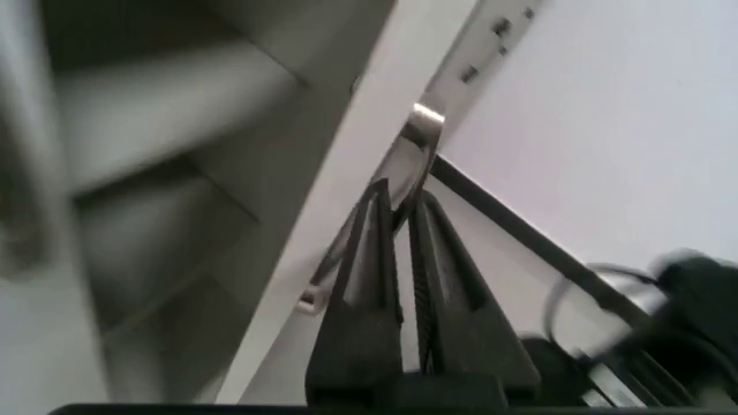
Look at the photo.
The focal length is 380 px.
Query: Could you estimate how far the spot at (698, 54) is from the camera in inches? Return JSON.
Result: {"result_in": 24.6}
